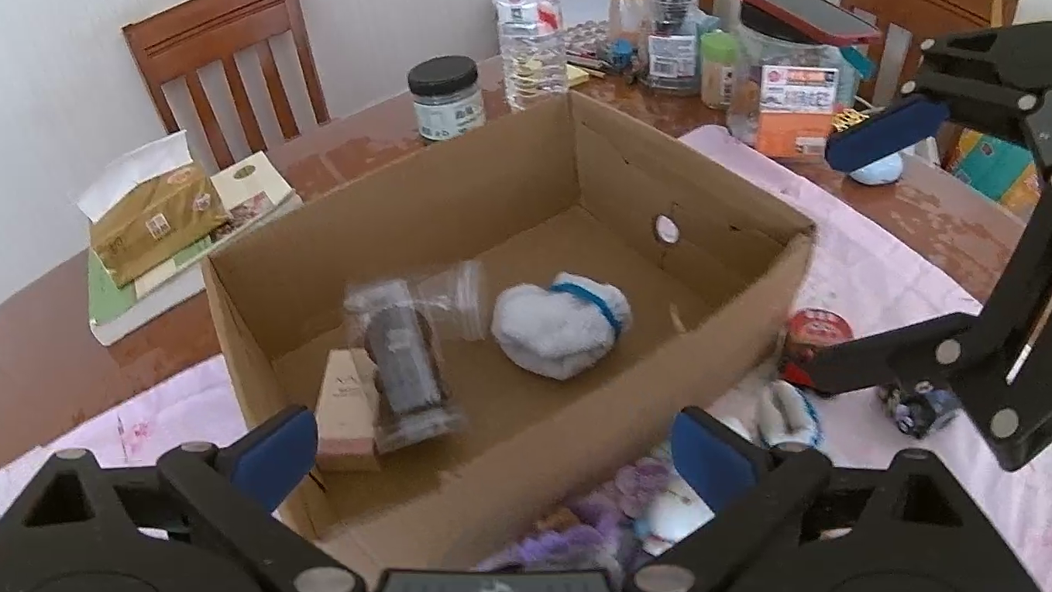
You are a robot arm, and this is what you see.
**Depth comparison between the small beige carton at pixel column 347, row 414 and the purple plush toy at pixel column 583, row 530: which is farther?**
small beige carton

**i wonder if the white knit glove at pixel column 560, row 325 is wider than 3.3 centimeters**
yes

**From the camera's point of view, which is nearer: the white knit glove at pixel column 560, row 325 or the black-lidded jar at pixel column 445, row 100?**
white knit glove

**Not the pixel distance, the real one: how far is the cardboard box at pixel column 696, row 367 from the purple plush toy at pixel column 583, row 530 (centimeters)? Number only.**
9.3

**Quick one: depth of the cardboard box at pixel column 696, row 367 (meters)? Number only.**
0.262

